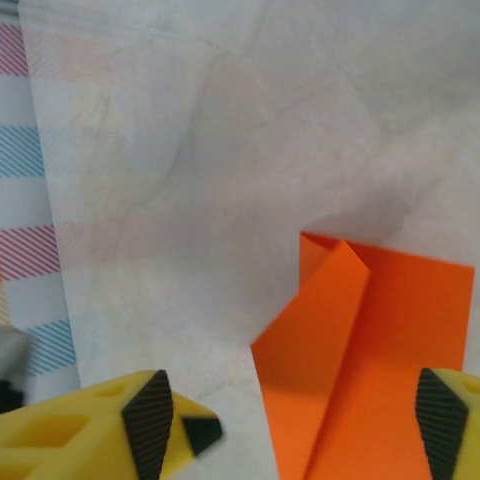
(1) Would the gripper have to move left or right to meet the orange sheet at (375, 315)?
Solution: right
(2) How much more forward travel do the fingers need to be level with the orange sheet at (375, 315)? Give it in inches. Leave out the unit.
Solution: 3.6
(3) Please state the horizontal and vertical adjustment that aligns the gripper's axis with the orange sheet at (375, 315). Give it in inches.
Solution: right 1.6; down 1.8
